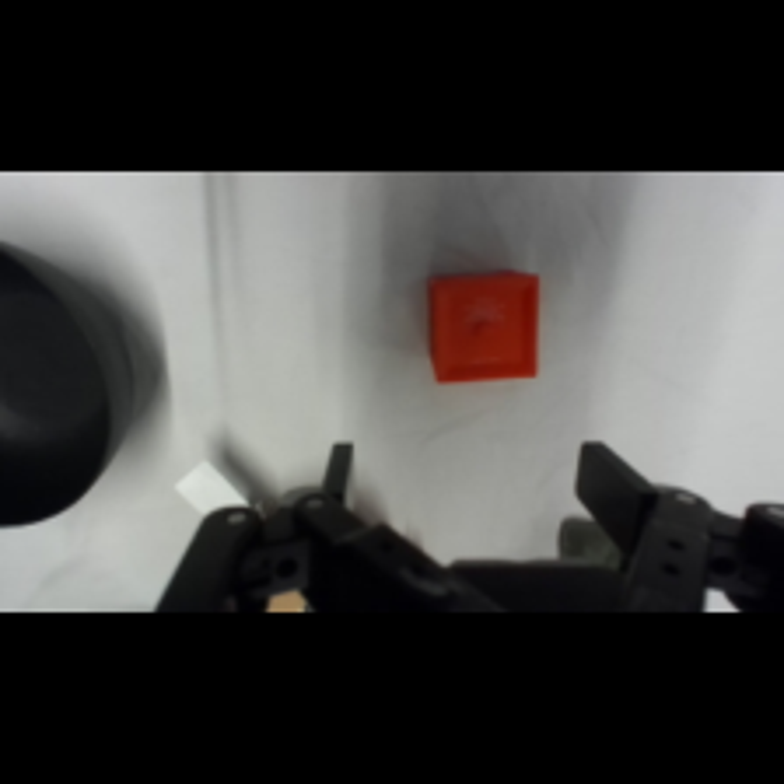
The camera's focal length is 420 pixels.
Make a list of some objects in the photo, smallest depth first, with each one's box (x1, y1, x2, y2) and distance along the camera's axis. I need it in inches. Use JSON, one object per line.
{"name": "red cube", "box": [430, 273, 539, 382], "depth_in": 8.9}
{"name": "black bowl", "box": [0, 245, 122, 525], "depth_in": 11.9}

